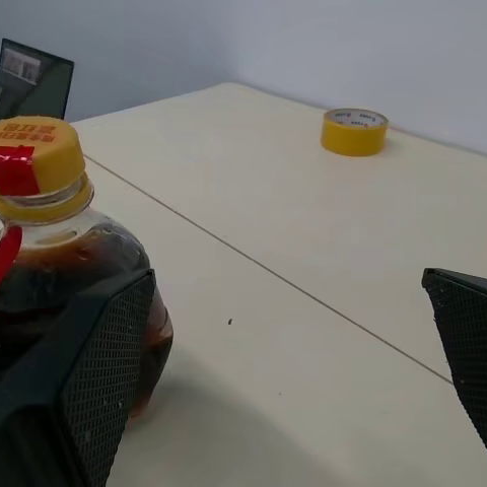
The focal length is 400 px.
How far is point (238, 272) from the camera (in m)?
0.329
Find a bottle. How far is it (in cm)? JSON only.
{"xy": [56, 246], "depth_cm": 13.4}
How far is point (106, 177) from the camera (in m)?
0.462
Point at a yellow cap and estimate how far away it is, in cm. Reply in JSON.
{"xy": [28, 156], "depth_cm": 11.1}
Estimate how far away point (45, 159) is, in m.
0.114
